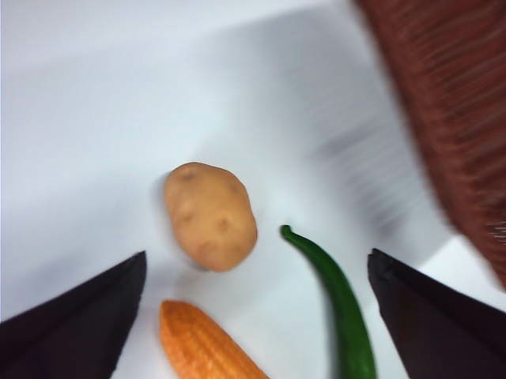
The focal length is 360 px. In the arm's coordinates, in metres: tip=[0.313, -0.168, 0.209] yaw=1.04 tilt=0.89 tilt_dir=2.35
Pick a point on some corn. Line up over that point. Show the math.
Corn: pixel (201, 351)
Going straight down, the gripper lands at: (201, 319)
Gap right in the image: about 0.000 m
Gap up in the image: about -0.021 m
Image right, in the arm's axes = (cos(yaw), sin(yaw)) = (cos(1.04), sin(1.04)) = (0.506, 0.862)
Image up, in the arm's axes = (-sin(yaw), cos(yaw)) = (-0.862, 0.506)
Move = gap right * image right + gap up * image up = 0.000 * (0.506, 0.862) + (-0.021) * (-0.862, 0.506) = (0.018, -0.011) m
Goal = tip + move = (0.313, -0.168) + (0.018, -0.011) = (0.331, -0.179) m
Length of the move = sqrt(0.018^2 + (-0.011)^2) = 0.021 m
Lined up before moving (within 0.02 m)? 0.021 >= 0.02, so no
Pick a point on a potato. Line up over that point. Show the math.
Potato: pixel (211, 216)
Going straight down, the gripper lands at: (201, 319)
Gap right in the image: about -0.001 m
Gap up in the image: about 0.068 m
Image right, in the arm's axes = (cos(yaw), sin(yaw)) = (cos(1.04), sin(1.04)) = (0.506, 0.862)
Image up, in the arm's axes = (-sin(yaw), cos(yaw)) = (-0.862, 0.506)
Move = gap right * image right + gap up * image up = -0.001 * (0.506, 0.862) + 0.068 * (-0.862, 0.506) = (-0.059, 0.034) m
Goal = tip + move = (0.313, -0.168) + (-0.059, 0.034) = (0.254, -0.134) m
Length of the move = sqrt((-0.059)^2 + 0.034^2) = 0.068 m
Lined up before moving (within 0.02 m)? 0.068 >= 0.02, so no
